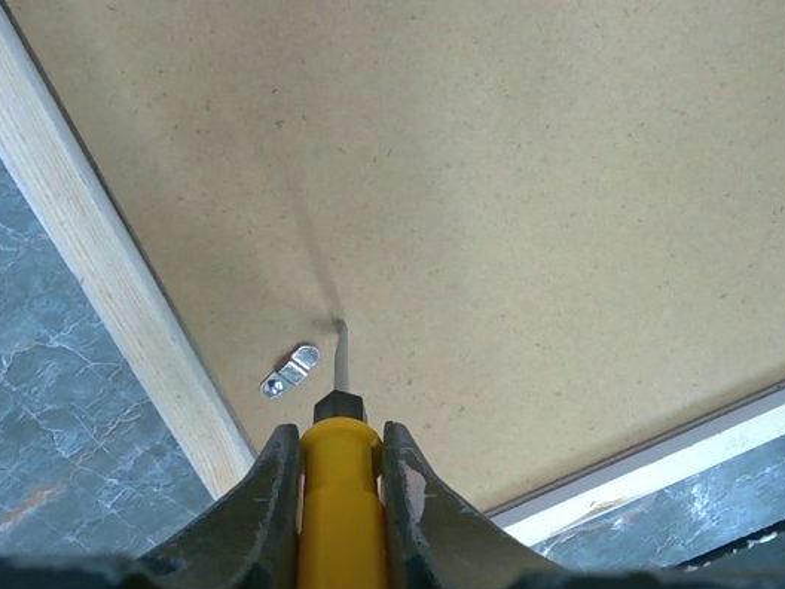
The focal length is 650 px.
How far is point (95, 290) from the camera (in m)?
0.167
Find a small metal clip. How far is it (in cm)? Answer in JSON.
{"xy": [287, 375], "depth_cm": 20.1}
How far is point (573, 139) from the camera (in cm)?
18.4
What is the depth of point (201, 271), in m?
0.181
